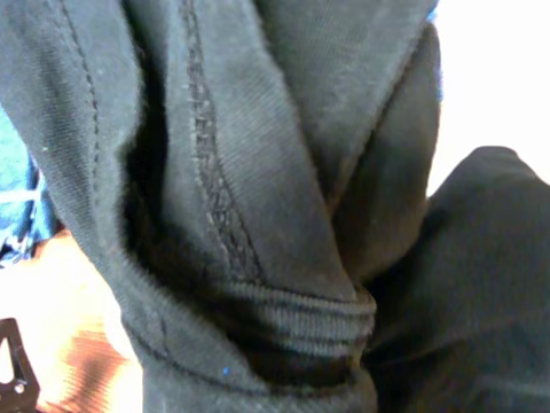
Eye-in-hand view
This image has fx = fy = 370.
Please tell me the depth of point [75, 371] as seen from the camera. Maybe 54.1 centimeters.
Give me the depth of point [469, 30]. Roughly 33.8 centimeters.
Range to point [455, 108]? 34.2 centimeters, roughly.
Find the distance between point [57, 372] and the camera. Somewhere near 55.6 centimeters.
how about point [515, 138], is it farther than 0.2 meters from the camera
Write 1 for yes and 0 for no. 1
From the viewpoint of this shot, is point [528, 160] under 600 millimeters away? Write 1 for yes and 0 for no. 1
